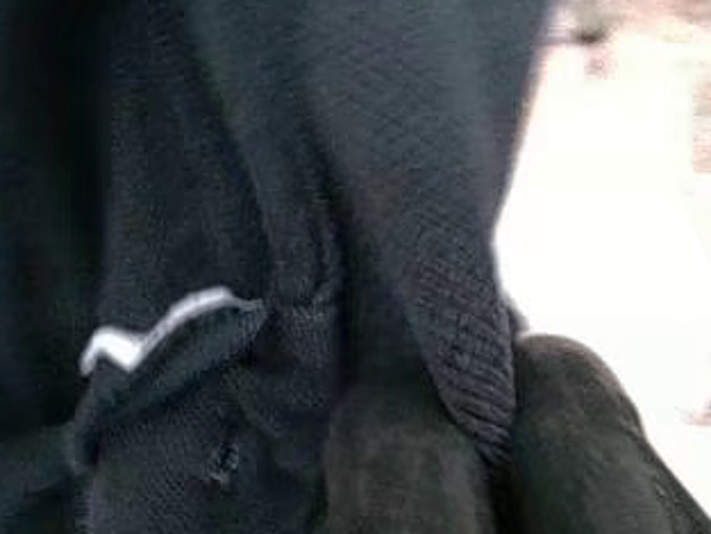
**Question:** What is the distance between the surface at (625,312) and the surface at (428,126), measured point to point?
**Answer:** Around 90.0 cm.

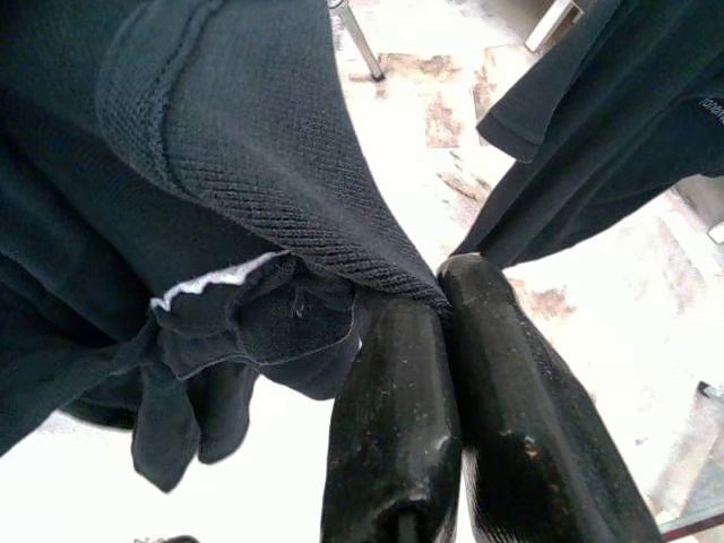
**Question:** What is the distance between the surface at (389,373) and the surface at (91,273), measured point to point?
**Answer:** Around 11.8 cm.

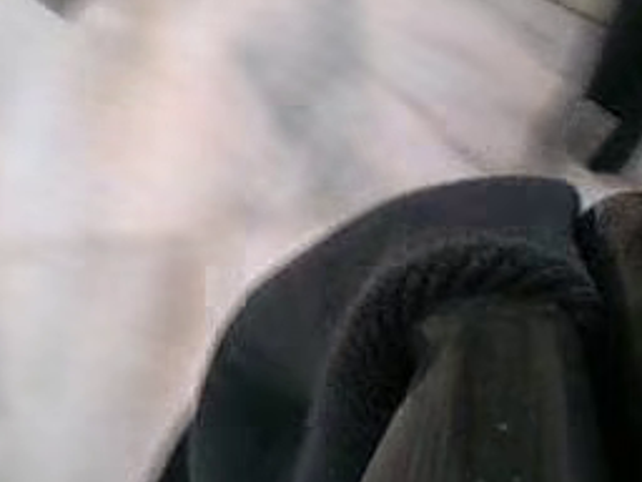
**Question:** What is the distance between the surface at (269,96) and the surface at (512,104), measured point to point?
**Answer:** Around 21.7 cm.

